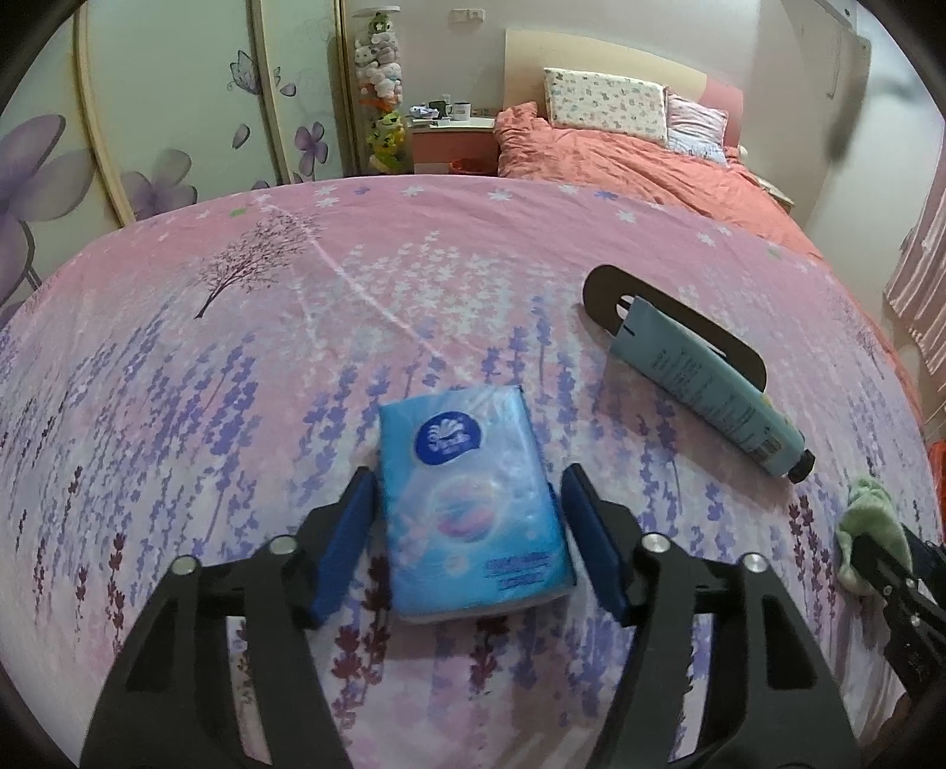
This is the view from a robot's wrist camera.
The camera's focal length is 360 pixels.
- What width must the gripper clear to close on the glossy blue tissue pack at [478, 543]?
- 5 centimetres
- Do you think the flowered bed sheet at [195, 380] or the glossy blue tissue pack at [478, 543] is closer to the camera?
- the glossy blue tissue pack
